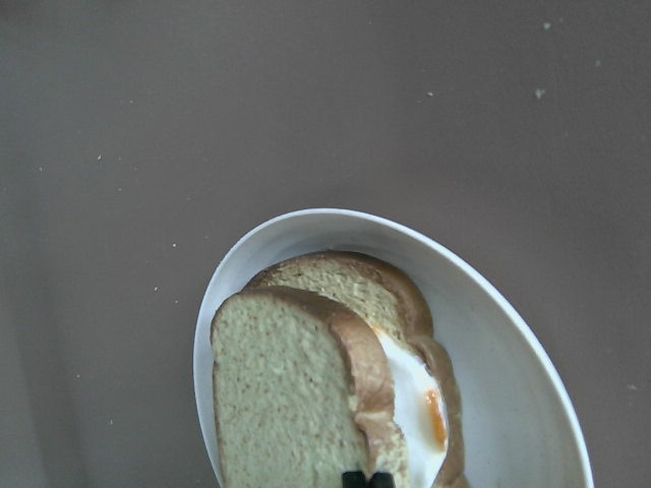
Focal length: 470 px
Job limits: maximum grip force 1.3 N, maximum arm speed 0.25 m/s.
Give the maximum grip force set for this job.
1.3 N

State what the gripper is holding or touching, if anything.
Only small dark tips show at the bottom edge, over the bread, and it's unclear whether they are touching it.

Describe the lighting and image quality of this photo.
The photo is dimly lit and somewhat soft and grainy.

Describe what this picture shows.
A sandwich made of two slices of bread with a fried egg between them sits in a white bowl on a dark grey-brown surface.

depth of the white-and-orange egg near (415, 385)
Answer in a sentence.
The camera is separated from the white-and-orange egg near (415, 385) by 174 millimeters.

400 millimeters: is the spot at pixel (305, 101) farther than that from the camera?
no

